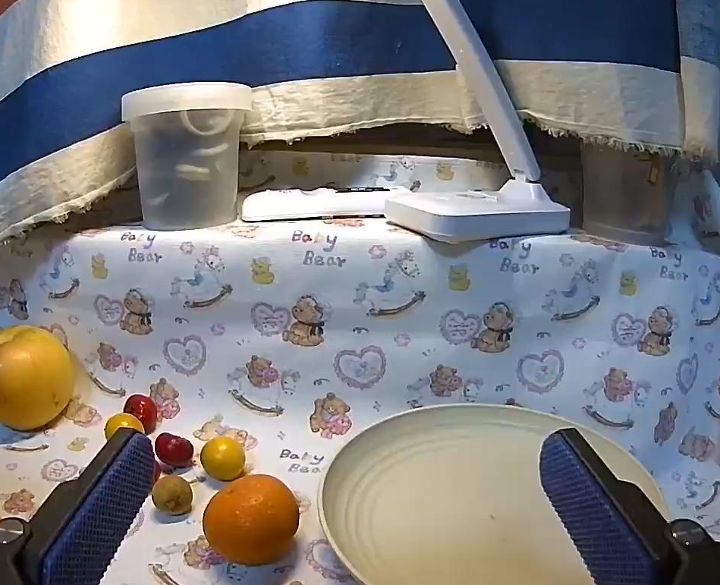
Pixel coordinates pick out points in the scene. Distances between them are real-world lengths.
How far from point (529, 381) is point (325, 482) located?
0.17m

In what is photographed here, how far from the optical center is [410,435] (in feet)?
0.98

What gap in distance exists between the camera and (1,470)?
0.23 m

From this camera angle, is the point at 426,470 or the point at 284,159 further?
the point at 284,159

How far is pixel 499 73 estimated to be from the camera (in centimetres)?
29.4

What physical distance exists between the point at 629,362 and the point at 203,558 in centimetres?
30.4

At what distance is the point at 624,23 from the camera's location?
0.22m

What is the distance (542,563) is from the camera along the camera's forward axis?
0.635 ft

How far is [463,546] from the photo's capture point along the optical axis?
21.0 centimetres

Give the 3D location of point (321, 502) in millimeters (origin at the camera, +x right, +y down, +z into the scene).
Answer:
(-19, 103, 213)

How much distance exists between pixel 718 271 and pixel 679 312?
0.06 m

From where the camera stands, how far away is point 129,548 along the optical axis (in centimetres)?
19.7

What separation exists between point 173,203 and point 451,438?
256mm

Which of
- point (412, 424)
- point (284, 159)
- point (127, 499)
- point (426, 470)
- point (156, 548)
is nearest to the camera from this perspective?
point (127, 499)

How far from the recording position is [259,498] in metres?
0.20

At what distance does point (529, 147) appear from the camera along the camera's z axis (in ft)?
1.05

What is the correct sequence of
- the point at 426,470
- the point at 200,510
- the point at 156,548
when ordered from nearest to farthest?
the point at 156,548, the point at 200,510, the point at 426,470

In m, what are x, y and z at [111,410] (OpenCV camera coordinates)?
(-0.198, 0.093, 0.325)

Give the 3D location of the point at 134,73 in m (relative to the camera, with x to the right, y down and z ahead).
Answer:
(-0.182, -0.179, 0.318)

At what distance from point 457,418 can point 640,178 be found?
0.22 m

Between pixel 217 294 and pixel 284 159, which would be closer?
pixel 217 294

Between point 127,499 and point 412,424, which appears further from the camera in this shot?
point 412,424

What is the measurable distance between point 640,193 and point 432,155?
0.18 metres
